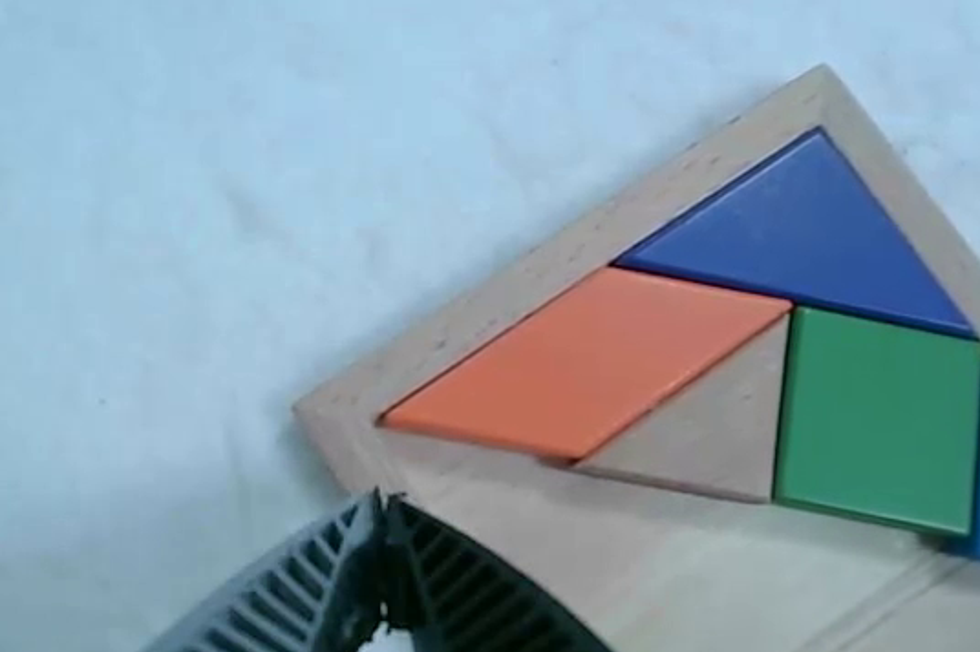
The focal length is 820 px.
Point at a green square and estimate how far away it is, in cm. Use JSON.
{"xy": [882, 413], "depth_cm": 14.3}
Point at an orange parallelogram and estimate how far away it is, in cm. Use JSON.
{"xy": [589, 364], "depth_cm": 14.2}
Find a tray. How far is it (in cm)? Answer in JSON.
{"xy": [724, 574], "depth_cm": 14.6}
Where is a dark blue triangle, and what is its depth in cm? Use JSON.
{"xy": [807, 236], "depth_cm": 14.9}
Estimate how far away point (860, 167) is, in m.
0.153
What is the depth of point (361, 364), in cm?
14.2
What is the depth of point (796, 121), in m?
0.154
